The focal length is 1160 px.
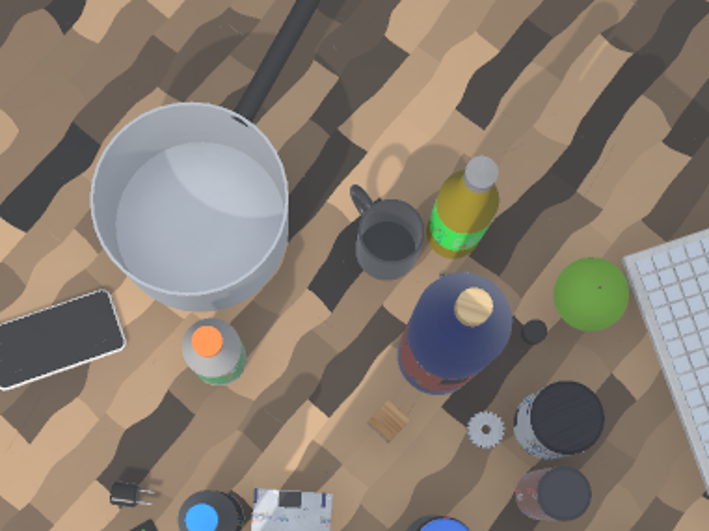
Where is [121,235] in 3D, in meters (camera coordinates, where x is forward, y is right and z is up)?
(1.276, -0.257, 0.033)

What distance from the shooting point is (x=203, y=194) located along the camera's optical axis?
128.8 cm

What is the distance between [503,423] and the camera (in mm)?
1236

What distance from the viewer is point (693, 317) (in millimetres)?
1262

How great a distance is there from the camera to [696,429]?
1239 mm

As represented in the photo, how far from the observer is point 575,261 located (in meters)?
1.238

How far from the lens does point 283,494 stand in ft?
3.934

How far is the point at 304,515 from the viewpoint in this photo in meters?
1.195

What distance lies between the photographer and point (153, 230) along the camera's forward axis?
1.278m

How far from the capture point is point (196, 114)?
1.219 m
